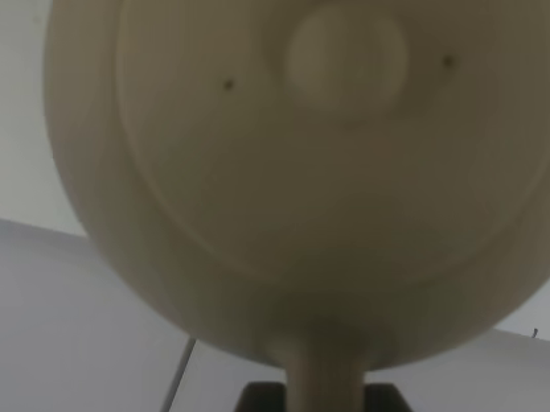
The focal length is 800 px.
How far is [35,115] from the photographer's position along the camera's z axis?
32.9cm

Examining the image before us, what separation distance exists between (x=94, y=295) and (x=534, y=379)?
20.9cm

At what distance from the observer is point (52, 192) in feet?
1.27

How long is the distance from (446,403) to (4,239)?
0.757ft

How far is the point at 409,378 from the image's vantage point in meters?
0.36

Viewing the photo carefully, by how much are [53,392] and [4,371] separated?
0.092ft

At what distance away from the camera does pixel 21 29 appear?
0.28 metres

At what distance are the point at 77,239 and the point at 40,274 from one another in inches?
0.96

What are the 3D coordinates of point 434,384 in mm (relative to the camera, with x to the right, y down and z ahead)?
(71, 80, 359)

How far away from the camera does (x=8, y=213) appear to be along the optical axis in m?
0.42

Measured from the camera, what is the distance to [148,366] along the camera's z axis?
0.38m

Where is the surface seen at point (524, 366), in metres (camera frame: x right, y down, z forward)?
(0.109, 0.070, 0.348)

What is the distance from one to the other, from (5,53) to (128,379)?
0.17 metres

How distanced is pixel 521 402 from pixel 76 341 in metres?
0.21

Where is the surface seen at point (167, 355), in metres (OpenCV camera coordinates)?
(-0.051, 0.071, 0.384)

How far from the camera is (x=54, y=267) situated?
40.4 centimetres

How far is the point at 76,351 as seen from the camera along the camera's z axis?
390 millimetres

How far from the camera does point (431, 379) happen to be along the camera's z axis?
0.36 meters
